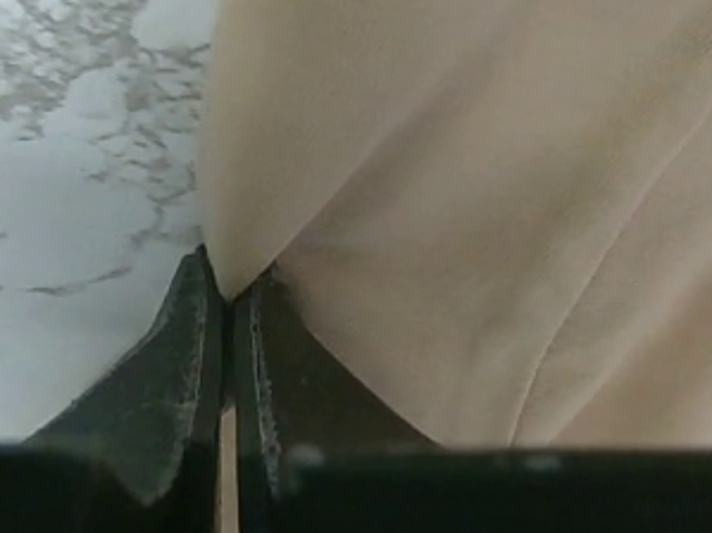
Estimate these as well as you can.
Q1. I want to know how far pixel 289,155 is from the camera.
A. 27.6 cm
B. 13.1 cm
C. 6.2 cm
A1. B. 13.1 cm

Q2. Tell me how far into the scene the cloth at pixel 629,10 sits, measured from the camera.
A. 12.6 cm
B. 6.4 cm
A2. A. 12.6 cm

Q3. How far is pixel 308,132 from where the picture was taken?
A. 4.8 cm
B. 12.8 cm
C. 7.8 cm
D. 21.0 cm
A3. B. 12.8 cm

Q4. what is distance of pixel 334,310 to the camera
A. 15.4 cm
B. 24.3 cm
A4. A. 15.4 cm

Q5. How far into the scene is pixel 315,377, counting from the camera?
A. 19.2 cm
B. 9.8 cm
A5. B. 9.8 cm

